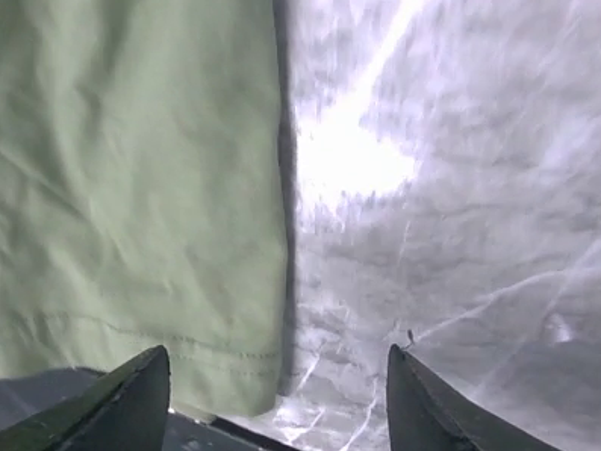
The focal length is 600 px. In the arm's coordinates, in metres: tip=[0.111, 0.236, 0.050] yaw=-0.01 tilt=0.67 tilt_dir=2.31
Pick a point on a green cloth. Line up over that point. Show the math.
Green cloth: at (44, 105)
Spot straight below the gripper: (347, 301)
Gap right in the picture ≈ -0.118 m
Gap up in the picture ≈ 0.054 m
Picture right, in the arm's axes = (cos(yaw), sin(yaw)) = (cos(-0.01), sin(-0.01)) = (1.000, -0.010)
Picture up, in the arm's axes = (-sin(yaw), cos(yaw)) = (0.010, 1.000)
Move = gap right · picture right + gap up · picture up = -0.118 · (1.000, -0.010) + 0.054 · (0.010, 1.000) = (-0.117, 0.055) m
Target = tip + move = (0.111, 0.236) + (-0.117, 0.055) = (-0.006, 0.291) m
Length of the move = √((-0.117)² + 0.055²) = 0.129 m
Lined up before moving (within 0.02 m)? 0.129 ≥ 0.02, so no
